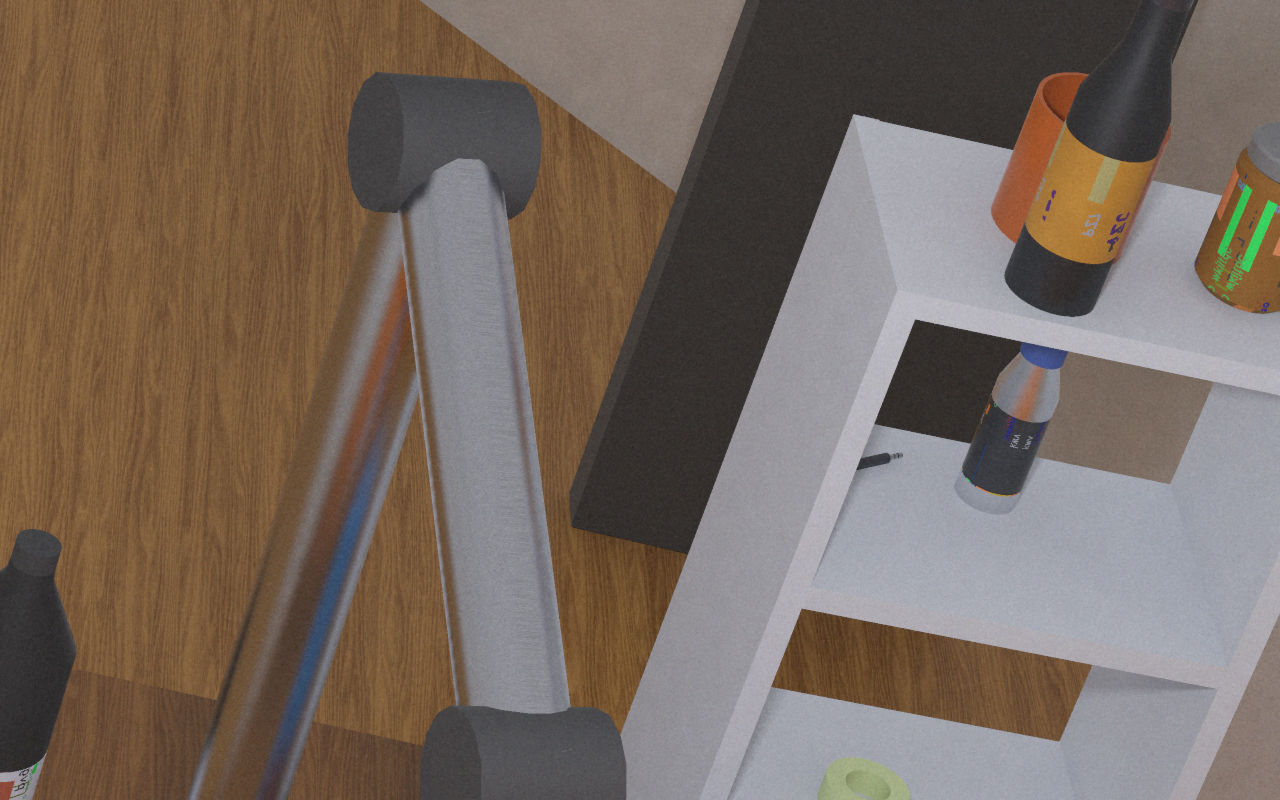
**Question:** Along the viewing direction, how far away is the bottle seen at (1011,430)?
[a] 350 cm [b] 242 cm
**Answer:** [a] 350 cm

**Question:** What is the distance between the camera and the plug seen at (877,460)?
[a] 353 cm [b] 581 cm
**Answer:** [a] 353 cm

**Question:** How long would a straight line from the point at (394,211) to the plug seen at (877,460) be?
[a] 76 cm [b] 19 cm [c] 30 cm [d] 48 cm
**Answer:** [d] 48 cm

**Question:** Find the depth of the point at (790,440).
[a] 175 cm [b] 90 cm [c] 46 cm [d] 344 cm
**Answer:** [d] 344 cm

